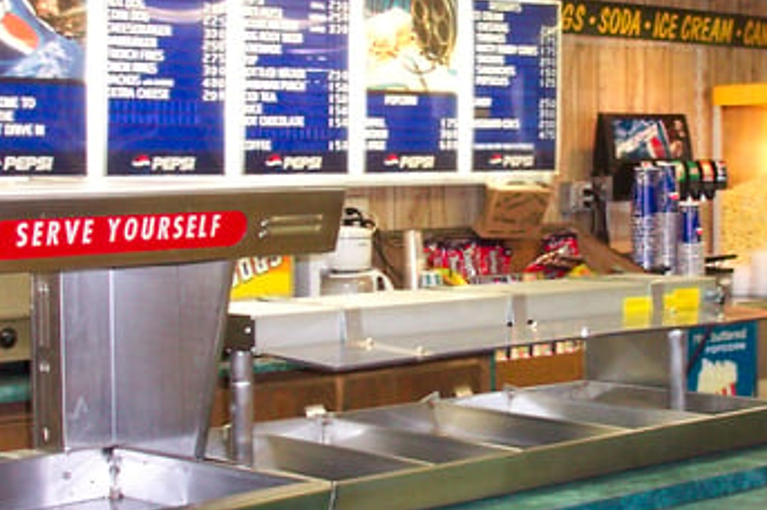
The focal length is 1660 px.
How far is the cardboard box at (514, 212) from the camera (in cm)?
748.6
